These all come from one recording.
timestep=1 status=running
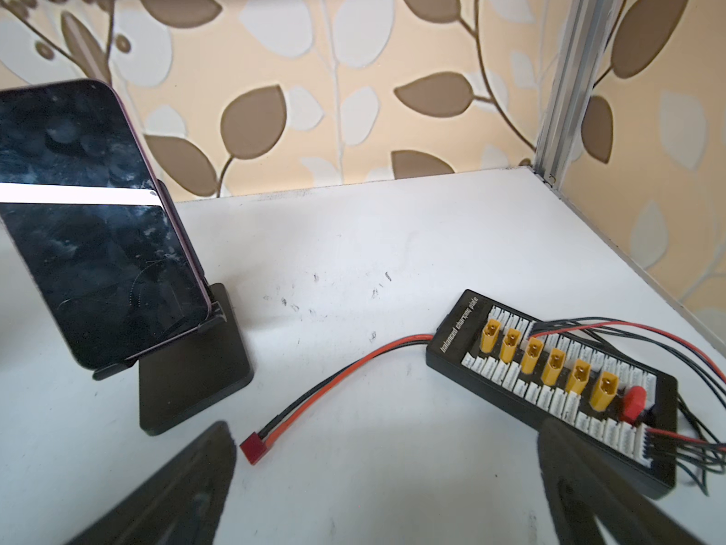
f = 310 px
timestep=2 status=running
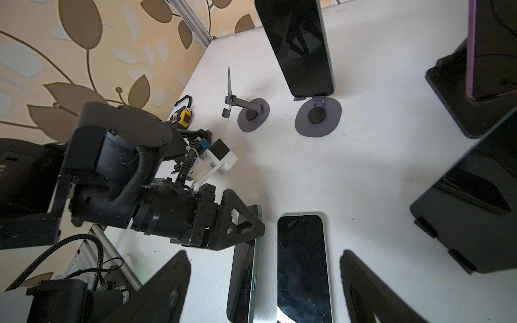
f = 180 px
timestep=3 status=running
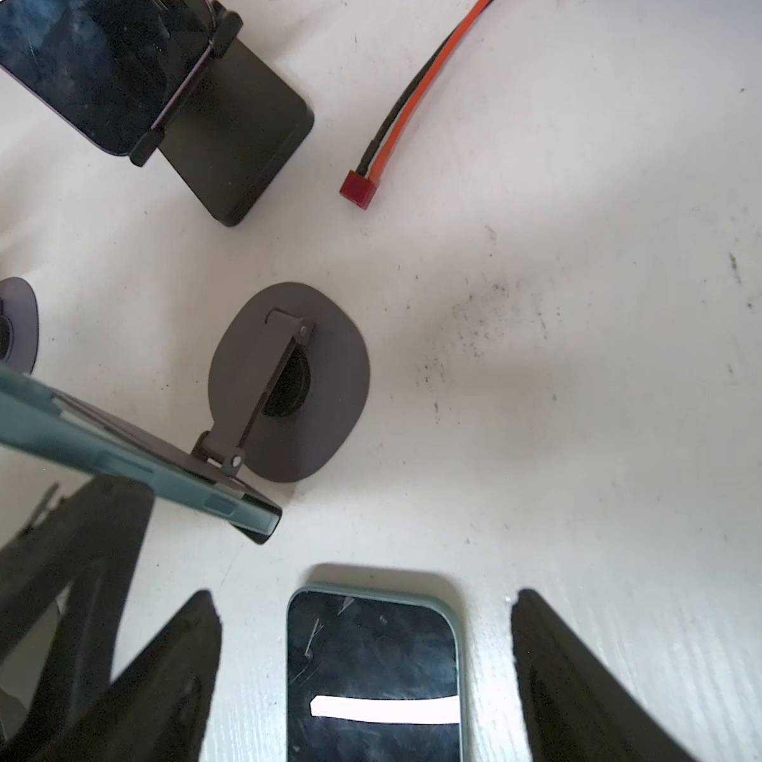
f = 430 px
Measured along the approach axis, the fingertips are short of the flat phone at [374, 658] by 0.036 m.
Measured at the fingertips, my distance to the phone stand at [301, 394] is 0.108 m.
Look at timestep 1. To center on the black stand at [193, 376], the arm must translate left.
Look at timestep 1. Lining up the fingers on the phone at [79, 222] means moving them 0.171 m left and 0.028 m up.
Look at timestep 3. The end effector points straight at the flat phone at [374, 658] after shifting 0.004 m right and 0.076 m down.
